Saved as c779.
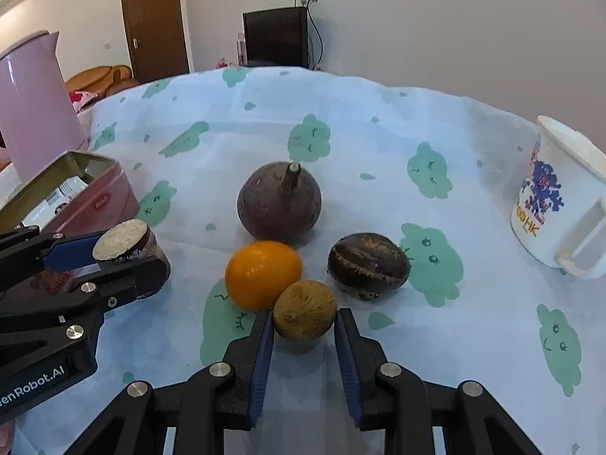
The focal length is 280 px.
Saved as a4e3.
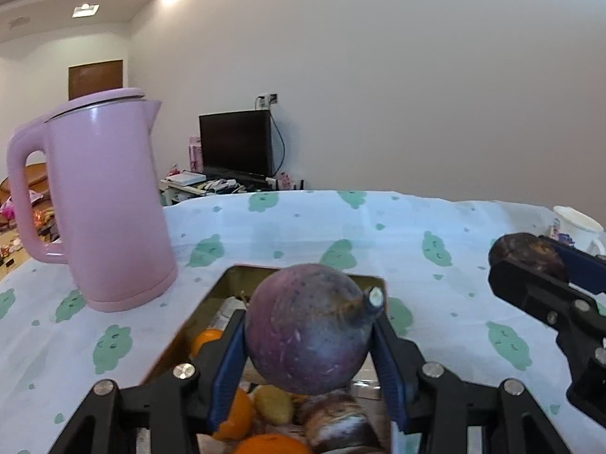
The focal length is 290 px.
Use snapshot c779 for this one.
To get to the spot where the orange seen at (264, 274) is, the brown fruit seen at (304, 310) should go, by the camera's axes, 0.7 inches left, 0.5 inches up and 0.7 inches forward.
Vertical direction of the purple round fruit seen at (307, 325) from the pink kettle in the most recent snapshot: down
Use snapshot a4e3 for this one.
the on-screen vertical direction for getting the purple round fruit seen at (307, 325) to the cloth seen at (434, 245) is up
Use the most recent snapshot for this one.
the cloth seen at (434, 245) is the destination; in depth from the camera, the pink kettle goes farther
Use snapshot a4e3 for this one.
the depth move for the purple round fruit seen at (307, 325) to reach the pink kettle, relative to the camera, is farther
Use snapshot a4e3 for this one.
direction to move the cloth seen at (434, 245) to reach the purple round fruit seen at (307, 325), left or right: left
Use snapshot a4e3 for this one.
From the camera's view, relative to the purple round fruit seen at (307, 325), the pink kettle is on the left.
